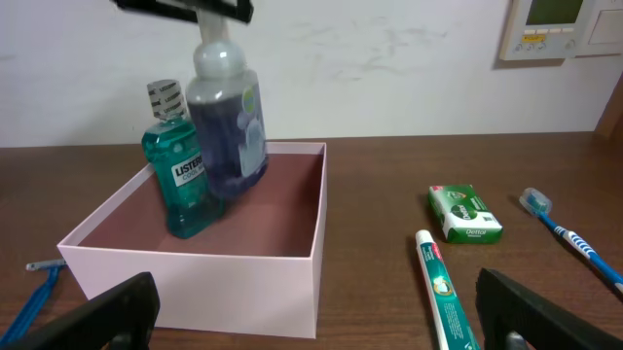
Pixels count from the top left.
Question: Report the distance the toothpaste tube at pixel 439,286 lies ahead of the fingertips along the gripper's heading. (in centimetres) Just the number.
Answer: 14

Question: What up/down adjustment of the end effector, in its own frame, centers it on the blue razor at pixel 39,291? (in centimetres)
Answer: 16 down

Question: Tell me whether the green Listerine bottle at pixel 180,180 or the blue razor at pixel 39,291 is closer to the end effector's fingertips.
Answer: green Listerine bottle

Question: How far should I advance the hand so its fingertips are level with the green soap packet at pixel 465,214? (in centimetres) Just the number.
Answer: 23

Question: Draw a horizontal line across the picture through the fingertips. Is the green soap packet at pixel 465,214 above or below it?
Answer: above

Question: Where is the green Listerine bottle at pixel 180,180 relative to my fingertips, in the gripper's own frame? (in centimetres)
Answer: 14 to the left, 7 down, 23 forward

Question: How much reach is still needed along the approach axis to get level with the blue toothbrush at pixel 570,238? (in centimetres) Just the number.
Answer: 21

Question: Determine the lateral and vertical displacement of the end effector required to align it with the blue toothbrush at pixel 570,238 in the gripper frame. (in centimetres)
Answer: 28 to the right, 13 down

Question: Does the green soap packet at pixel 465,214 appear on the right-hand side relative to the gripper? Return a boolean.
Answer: true

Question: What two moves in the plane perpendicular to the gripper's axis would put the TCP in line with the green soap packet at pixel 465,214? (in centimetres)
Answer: 18 to the right, 12 down

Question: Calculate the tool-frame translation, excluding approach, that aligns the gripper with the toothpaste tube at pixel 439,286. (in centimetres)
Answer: 12 to the right, 14 down

